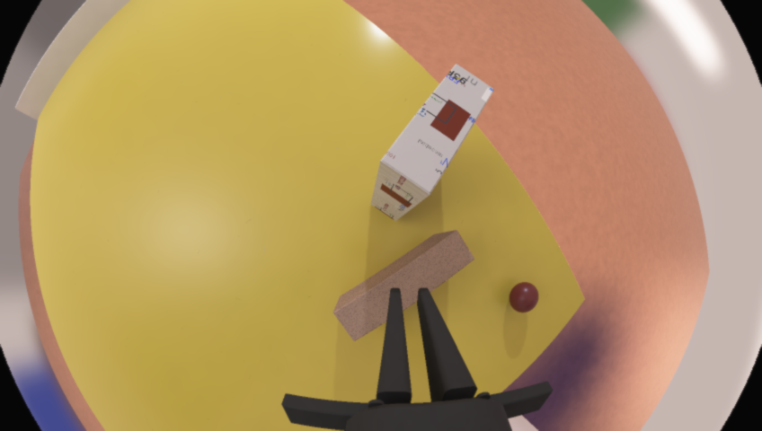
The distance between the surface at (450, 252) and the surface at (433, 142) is 92 mm.
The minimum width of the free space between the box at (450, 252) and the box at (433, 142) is 32 mm.
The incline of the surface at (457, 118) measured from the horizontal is 0 degrees.
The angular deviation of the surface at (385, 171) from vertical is 0 degrees.
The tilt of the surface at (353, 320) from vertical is 90 degrees.
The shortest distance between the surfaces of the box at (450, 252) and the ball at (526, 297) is 82 mm.
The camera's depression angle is 81 degrees.
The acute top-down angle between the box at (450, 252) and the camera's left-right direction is 33 degrees.
